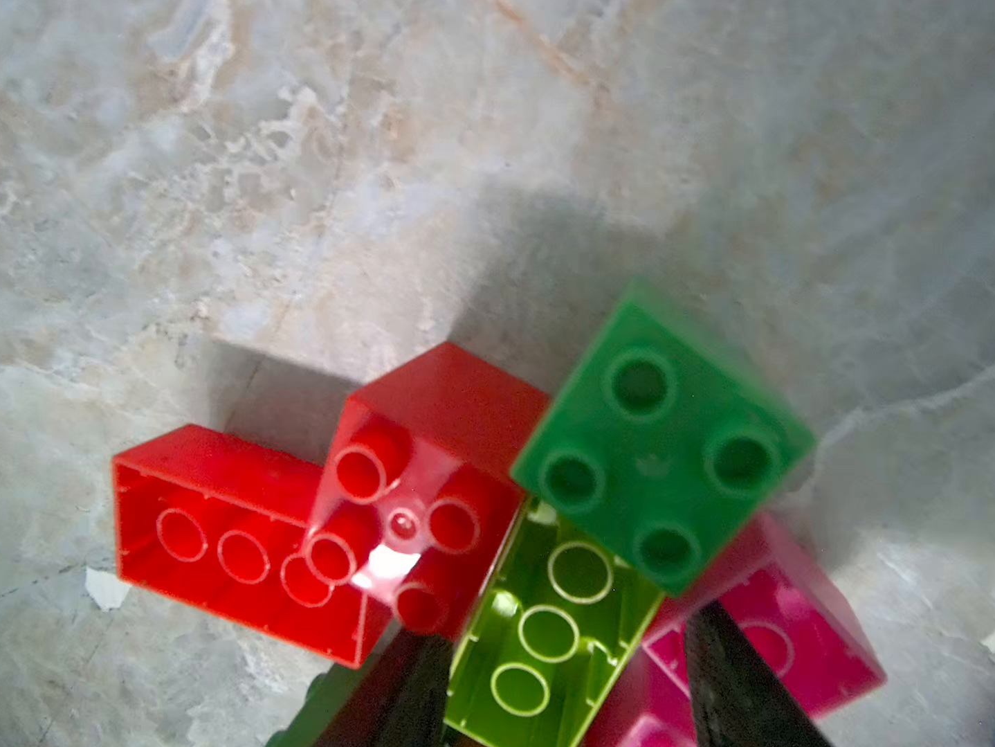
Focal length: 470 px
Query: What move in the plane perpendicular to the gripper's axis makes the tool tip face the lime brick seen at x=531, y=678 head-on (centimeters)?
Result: In its own frame, the gripper should go toward the lime brick seen at x=531, y=678 by 0.5 centimetres to the left and 0.2 centimetres down.
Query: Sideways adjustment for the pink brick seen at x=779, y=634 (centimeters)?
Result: The side-to-side move that centers the gripper on the pink brick seen at x=779, y=634 is 4.1 centimetres to the right.
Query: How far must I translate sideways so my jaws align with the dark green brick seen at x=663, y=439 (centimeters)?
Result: To be in line with the dark green brick seen at x=663, y=439, the fingertips should slide 1.4 centimetres to the right.
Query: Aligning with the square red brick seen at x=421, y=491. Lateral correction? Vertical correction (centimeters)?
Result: Aligning the claw with the square red brick seen at x=421, y=491 in the gripper's own frame takes 2.5 centimetres to the left and 3.0 centimetres up.
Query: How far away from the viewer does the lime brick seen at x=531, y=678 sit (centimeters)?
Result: The distance from the camera to the lime brick seen at x=531, y=678 is 8.8 centimetres.
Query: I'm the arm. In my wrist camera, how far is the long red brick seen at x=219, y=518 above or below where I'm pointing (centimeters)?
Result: In the eye-in-hand camera, the up/down gap between the gripper's aim and the long red brick seen at x=219, y=518 is 0.7 centimetres up.
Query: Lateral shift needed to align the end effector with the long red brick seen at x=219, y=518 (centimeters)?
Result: The side offset from the fingertips to the long red brick seen at x=219, y=518 works out to 8.0 centimetres to the left.
